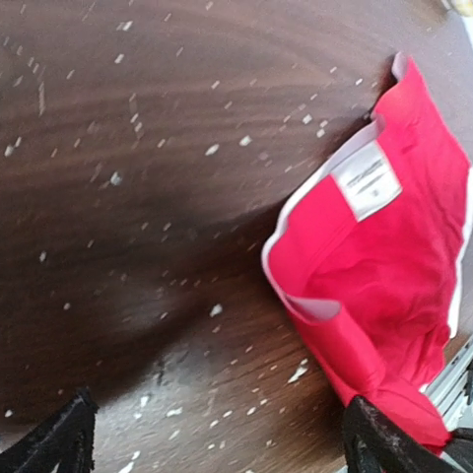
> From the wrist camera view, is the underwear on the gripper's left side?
Nope
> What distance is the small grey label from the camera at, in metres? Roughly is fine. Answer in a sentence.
The small grey label lies at roughly 0.17 meters from the camera.
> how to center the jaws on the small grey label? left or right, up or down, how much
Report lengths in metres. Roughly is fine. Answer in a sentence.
Along its own axes, the gripper should go toward the small grey label by 0.08 meters right and 0.05 meters up.
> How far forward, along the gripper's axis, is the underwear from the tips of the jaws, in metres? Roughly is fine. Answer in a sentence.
The forward distance from the fingertips along the approach axis to the underwear is 0.10 meters.
